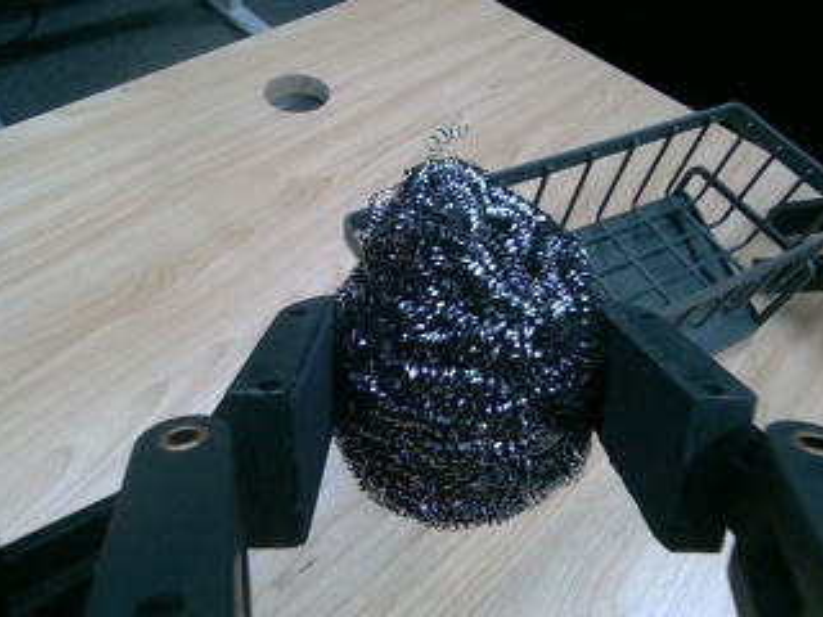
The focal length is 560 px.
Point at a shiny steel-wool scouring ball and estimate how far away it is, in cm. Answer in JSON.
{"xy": [471, 345], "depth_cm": 8.5}
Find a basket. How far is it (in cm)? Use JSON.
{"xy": [672, 196], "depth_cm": 34.0}
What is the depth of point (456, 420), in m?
0.085
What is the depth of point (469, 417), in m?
0.085
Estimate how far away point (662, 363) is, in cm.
7.7
